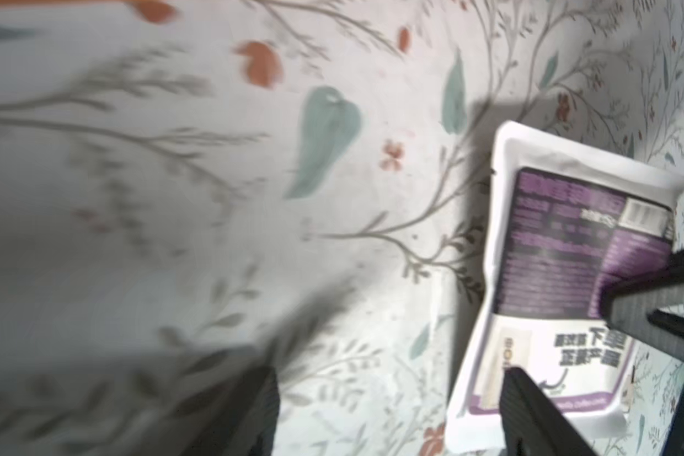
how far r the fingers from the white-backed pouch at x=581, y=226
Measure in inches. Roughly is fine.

4

